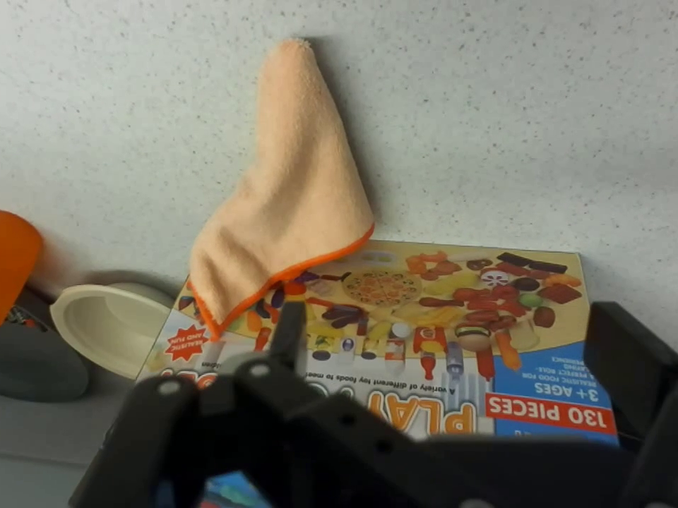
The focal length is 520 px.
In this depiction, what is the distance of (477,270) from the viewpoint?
358mm

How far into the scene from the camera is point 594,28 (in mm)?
259

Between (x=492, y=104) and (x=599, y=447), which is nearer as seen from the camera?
(x=599, y=447)

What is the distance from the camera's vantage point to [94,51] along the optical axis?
12.57 inches

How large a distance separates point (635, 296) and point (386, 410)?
22.3cm

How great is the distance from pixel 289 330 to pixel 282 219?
0.196 m

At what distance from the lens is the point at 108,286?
44.9 cm

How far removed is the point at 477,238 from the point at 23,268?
0.371 m

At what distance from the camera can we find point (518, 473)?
0.087 m

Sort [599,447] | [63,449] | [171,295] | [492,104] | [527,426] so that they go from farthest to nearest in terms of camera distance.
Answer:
[63,449] → [171,295] → [492,104] → [527,426] → [599,447]

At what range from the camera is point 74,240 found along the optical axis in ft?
1.493

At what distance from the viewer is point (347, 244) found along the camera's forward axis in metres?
0.341

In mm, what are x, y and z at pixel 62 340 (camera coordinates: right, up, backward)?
(-287, -90, -541)

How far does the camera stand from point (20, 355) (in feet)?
1.985

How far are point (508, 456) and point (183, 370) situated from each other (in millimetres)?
277

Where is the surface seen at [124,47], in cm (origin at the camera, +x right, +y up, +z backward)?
(-12.9, 12.5, -31.3)

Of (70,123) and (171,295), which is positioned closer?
(70,123)

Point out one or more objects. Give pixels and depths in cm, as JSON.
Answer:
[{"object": "dark dish", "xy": [30, 368], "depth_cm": 61.5}, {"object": "cream bowl", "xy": [117, 321], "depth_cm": 52.9}]
